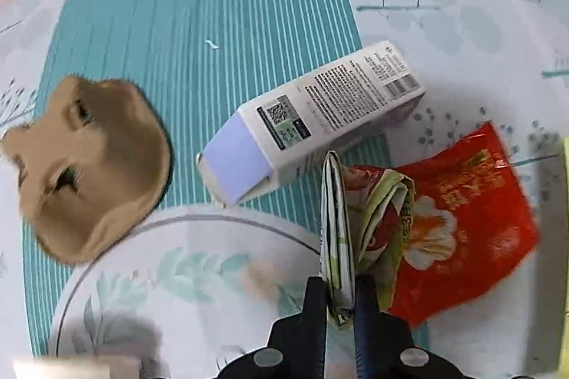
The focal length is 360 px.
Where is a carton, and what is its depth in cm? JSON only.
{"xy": [316, 120], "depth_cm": 14.4}
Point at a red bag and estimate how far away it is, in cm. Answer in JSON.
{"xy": [458, 229], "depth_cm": 16.7}
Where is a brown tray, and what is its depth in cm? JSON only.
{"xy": [93, 164], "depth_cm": 12.4}
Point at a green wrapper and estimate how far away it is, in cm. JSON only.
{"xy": [341, 235], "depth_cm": 10.5}
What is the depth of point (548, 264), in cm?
17.2
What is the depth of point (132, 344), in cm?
14.4
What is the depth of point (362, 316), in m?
0.092
